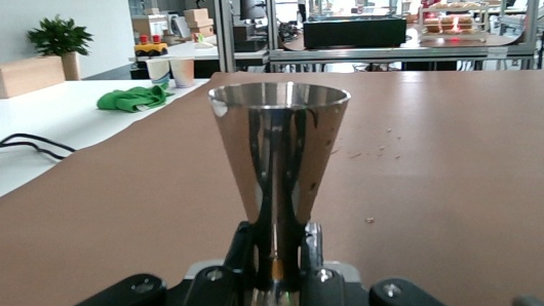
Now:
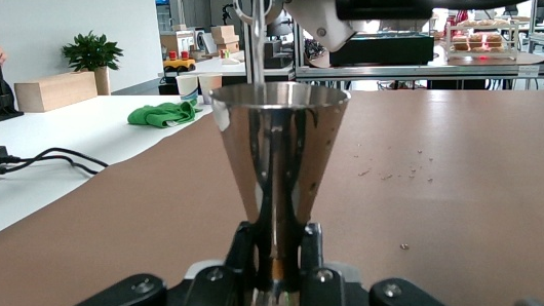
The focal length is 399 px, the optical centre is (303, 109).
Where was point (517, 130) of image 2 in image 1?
[483, 109]
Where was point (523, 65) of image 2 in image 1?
[493, 46]
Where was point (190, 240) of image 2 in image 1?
[159, 221]
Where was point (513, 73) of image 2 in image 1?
[483, 54]
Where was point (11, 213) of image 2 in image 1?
out of view
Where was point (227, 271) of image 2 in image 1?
on the gripper
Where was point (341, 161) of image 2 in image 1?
hidden
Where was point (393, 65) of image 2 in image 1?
[367, 47]
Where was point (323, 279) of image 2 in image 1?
on the gripper
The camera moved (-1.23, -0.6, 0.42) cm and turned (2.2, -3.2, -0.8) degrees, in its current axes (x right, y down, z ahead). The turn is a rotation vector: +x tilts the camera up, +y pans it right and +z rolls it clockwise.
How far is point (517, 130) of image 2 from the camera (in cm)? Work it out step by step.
Match in image 1: (483, 109)
Lens distortion: small
Without the rotation = (483, 109) rotated by (-2.2, 3.2, 0.8) degrees = (511, 127)
Parallax in x = 511 - 517 = -6 px, too small to triangulate
Estimated depth ~ 78.0 cm
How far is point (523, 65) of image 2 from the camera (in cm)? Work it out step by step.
Match in image 1: (493, 46)
Lens distortion: small
Without the rotation = (493, 46) rotated by (-2.2, 3.2, 0.8) degrees = (521, 63)
Parallax in x = 521 - 523 = -2 px, too small to triangulate
Estimated depth ~ 173.0 cm
